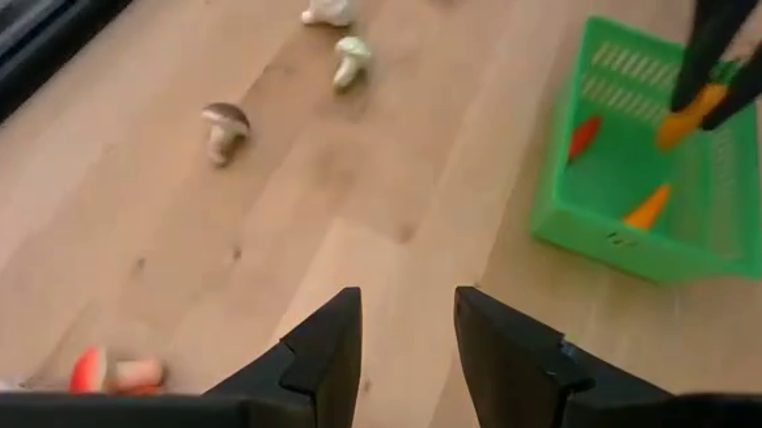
Compute the up-down displacement of the mushroom located at x=227, y=118 from the gripper's pointing axis in the gripper's own frame. I need it in centimeters. No need to be exact.
up: 4 cm
Should the end effector go left or right so it's aligned with the mushroom located at x=227, y=118?
left
